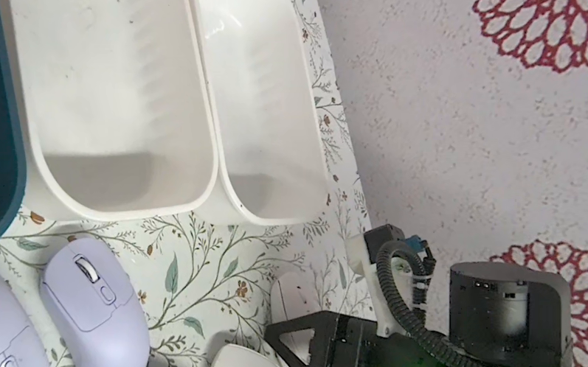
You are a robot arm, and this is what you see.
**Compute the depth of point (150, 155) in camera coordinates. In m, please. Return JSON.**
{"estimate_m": 0.40}

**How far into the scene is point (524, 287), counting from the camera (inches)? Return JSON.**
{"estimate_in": 14}

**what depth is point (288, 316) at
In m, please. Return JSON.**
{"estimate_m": 0.53}

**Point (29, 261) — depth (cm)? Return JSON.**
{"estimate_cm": 31}

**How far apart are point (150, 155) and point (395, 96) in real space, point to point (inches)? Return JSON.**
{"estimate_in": 18}

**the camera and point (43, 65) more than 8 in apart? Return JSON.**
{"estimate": true}

